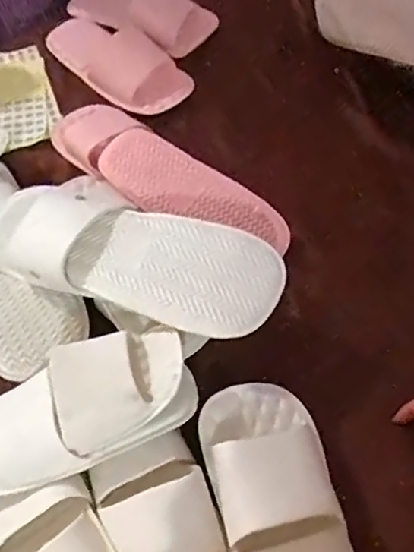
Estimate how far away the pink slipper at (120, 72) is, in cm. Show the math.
Opposite edges: (68, 20), (173, 107)
Actual span parallel to the image plane ≈ 19.1 cm
Span in pixels = sqrt((173 - 68)^2 + (107 - 20)^2) = 136 px
Focal length ≈ 590 px
Distance = focal length * actual span / span in pixels = 590 * 19.1 / 136 = 82.9 cm
